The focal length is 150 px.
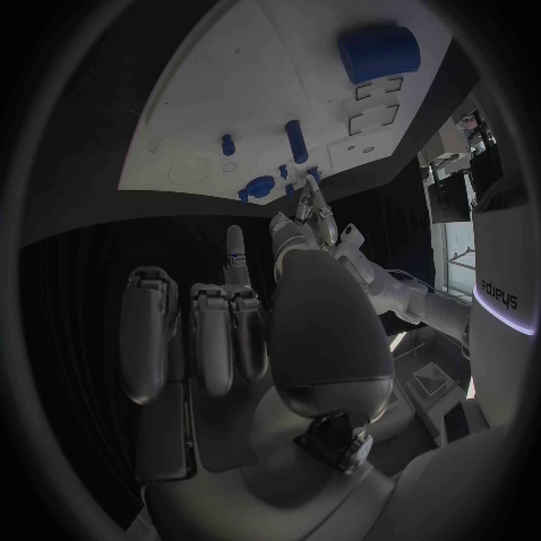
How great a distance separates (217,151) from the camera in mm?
145

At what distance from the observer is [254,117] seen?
4.54 inches

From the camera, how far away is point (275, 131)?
14.4 cm

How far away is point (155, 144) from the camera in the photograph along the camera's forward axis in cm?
10.7

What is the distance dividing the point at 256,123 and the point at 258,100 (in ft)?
0.092

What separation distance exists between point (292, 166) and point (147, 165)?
24.5cm

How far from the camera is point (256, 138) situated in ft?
0.484

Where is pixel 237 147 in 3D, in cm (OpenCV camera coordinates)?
(-3.9, -11.6, 15.3)

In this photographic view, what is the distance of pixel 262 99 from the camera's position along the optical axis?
9.7 centimetres

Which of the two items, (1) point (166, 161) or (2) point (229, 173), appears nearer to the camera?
(1) point (166, 161)

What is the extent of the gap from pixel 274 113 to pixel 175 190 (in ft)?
0.607

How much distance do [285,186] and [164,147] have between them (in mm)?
292

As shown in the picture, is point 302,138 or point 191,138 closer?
point 191,138

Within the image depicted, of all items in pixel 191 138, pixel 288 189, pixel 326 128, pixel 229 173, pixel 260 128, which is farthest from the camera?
pixel 288 189

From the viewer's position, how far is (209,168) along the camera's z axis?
0.630 feet

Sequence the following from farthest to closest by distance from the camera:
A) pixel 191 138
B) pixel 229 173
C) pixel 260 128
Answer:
pixel 229 173
pixel 260 128
pixel 191 138

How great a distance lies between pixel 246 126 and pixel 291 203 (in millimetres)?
446

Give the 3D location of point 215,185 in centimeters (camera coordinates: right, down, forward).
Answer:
(-9.9, -12.4, 24.7)

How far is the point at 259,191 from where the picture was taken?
29.9 cm

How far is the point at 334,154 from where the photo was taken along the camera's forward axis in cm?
23.7

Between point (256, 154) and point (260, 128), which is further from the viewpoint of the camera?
point (256, 154)

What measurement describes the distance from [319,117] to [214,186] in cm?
19.7

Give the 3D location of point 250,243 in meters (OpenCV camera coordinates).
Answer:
(-0.112, -0.122, 0.859)
